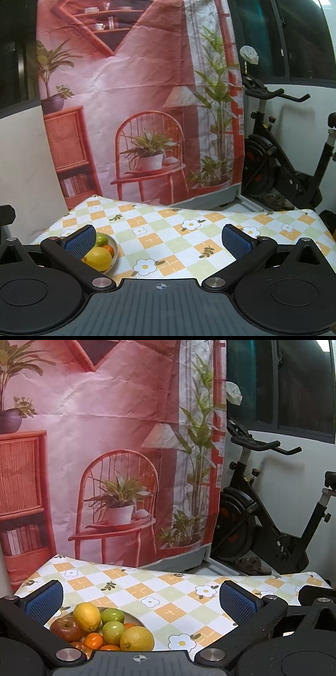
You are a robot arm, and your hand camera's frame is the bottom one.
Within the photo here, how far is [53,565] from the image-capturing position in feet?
2.175

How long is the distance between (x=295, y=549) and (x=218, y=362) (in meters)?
1.175

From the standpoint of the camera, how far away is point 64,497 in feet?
2.895

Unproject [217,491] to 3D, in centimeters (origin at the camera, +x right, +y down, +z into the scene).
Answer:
(30.6, -10.5, 150.6)

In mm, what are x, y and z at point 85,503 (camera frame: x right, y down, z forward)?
(-334, -20, 953)

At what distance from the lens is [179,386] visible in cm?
112.0

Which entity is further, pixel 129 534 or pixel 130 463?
pixel 129 534

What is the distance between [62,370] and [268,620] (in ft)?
3.146

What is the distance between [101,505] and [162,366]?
2.348ft

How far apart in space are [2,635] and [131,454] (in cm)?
101.8

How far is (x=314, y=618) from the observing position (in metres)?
0.070

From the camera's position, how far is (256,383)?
174.2 centimetres

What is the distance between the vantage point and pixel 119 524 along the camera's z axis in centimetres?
109.6

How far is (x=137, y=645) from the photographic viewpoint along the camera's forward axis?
1.127 ft

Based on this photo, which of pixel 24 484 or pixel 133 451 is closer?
pixel 24 484

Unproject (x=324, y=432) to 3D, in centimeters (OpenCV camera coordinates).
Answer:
(106.9, -51.8, 134.7)

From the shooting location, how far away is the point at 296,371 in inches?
55.72

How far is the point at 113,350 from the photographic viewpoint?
2.770ft

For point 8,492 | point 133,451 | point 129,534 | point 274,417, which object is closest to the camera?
point 8,492

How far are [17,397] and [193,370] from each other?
35.09 inches

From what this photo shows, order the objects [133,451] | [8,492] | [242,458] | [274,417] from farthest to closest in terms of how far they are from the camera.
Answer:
[274,417] → [242,458] → [133,451] → [8,492]

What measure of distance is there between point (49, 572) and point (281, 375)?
6.337 ft

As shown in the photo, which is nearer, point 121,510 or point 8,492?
point 8,492
